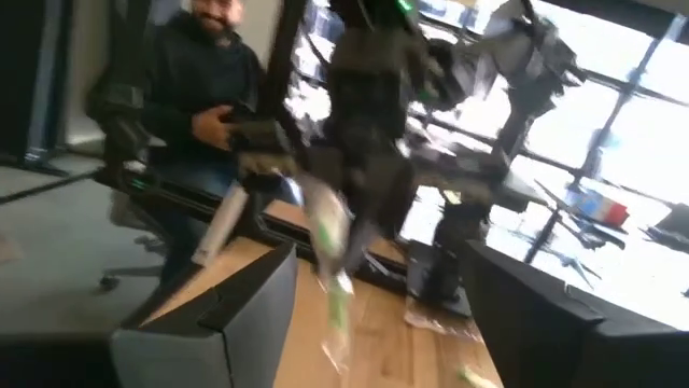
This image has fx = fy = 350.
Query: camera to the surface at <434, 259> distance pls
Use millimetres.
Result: Looks like 595 mm.
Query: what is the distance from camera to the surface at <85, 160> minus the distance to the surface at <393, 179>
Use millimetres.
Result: The surface at <85, 160> is farther by 2050 mm.
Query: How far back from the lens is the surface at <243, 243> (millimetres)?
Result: It's roughly 573 mm from the lens.
